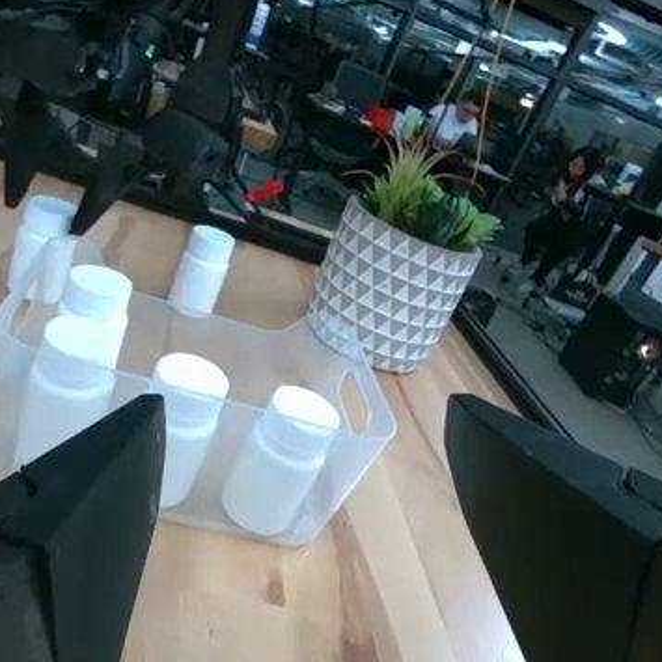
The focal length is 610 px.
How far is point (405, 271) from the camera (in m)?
0.514
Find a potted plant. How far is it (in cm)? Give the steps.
Location: (405, 252)
Edge pixels: (340, 223), (465, 287)
Size in the image = √((465 − 340)² + (287 − 223)²) = 140 px
Real size ≈ 12.3 cm
Distance = focal length × real size / size in the image = 610 × 12.3 / 140 = 53.6 cm
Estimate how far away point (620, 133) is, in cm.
433.7
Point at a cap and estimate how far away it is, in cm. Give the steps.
Location: (99, 289)
Edge pixels: (68, 286), (130, 299)
Size in the image = √((130 − 68)² + (299 − 286)²) = 63 px
Real size ≈ 2.9 cm
Distance = focal length × real size / size in the image = 610 × 2.9 / 63 = 28.1 cm
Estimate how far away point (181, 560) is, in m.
0.289
